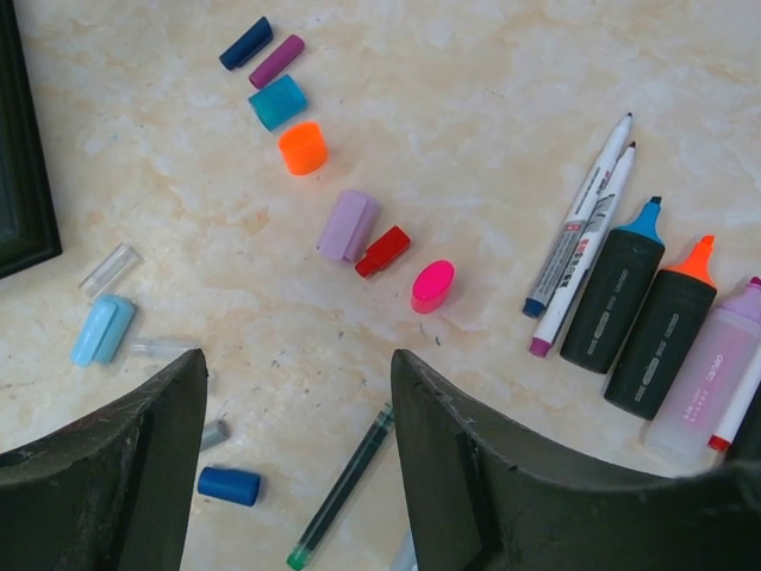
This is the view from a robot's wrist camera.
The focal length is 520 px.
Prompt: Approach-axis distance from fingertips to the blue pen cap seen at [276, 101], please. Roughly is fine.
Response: Roughly 22 centimeters.

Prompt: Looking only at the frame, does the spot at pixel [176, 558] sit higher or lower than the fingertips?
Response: Lower.

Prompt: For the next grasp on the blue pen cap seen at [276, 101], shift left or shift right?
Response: Left.

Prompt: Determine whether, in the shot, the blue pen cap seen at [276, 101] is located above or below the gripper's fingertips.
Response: Above.

